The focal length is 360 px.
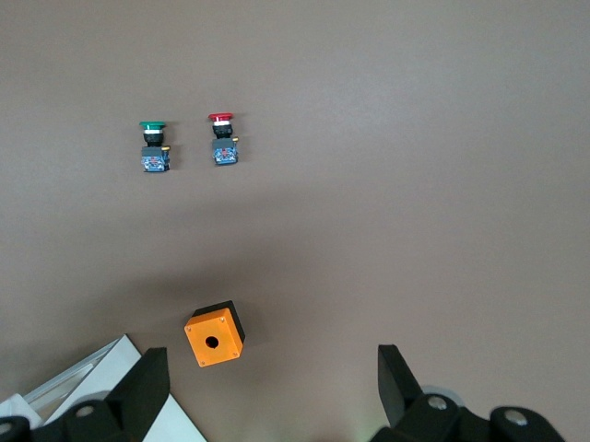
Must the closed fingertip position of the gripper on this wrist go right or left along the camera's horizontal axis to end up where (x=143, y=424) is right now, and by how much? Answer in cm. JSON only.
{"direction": "left", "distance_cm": 4.4}

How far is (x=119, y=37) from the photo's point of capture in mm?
547

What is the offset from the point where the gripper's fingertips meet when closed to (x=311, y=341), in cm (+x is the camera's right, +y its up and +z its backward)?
(3.6, -15.6, -48.2)

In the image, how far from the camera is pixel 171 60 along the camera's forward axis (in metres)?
0.552

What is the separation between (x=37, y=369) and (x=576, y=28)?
1082mm

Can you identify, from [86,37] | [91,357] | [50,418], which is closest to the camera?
[50,418]

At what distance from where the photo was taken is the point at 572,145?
56.0cm

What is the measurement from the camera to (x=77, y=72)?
0.560 m

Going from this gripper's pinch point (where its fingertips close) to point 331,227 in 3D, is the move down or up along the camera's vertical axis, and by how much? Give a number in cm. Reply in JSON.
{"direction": "up", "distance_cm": 5.1}

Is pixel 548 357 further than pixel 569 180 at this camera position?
Yes

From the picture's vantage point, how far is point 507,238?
1.952ft

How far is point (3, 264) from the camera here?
631 mm

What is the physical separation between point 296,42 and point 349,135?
163 millimetres

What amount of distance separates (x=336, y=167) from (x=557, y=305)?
1.497 ft

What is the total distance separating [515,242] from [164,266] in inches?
23.74

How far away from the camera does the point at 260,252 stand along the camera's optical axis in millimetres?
614

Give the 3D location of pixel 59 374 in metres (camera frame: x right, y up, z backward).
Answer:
(-0.453, -0.290, -0.673)

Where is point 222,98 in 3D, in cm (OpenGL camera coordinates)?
(-11.8, 19.7, -56.3)

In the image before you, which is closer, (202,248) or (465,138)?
(465,138)

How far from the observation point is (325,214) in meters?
0.597

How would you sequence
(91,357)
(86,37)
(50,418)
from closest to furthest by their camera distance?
(50,418) → (86,37) → (91,357)

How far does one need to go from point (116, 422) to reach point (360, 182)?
52.0 cm

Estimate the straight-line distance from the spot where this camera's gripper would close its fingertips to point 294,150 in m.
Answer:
0.449

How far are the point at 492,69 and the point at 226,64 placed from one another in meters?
0.410

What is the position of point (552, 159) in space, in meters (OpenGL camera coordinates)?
(0.409, 0.101, -0.566)

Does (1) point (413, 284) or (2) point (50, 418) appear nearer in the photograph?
(2) point (50, 418)

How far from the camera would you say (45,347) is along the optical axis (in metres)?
0.664
